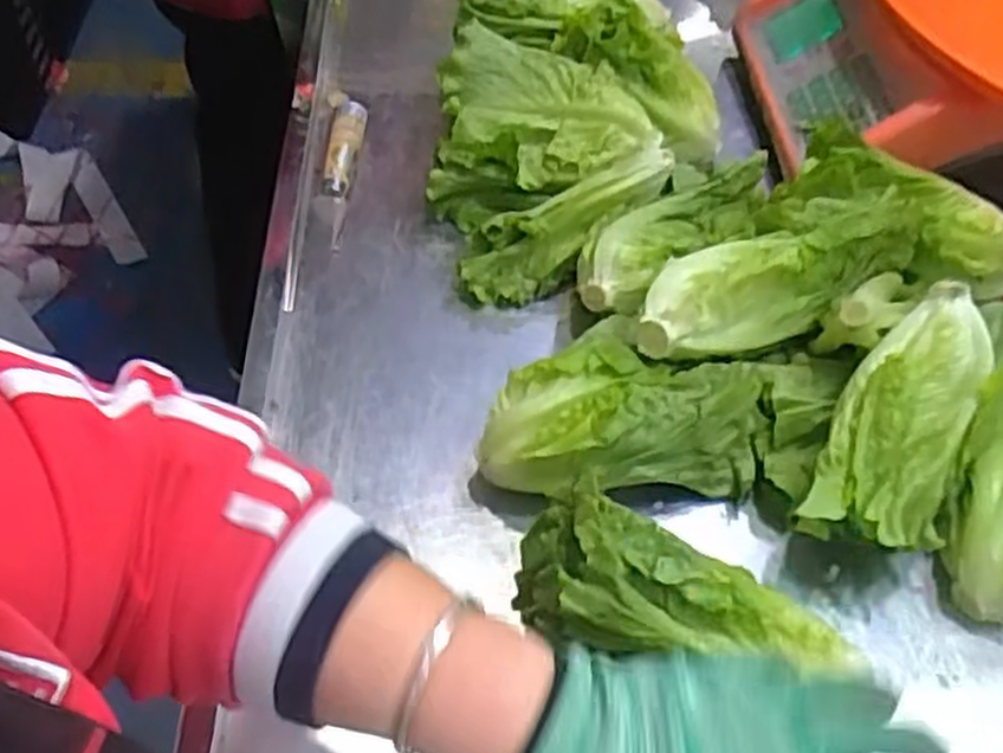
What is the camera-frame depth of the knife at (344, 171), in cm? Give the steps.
Edges: (362, 104), (332, 246)
Physical size across the line of sight ≈ 11.3 cm
Apparent size = sqrt((362 - 332)^2 + (246 - 104)^2) = 145 px
Focal length ≈ 940 px
Depth = focal length * physical size / apparent size = 940 * 11.3 / 145 = 73.3 cm
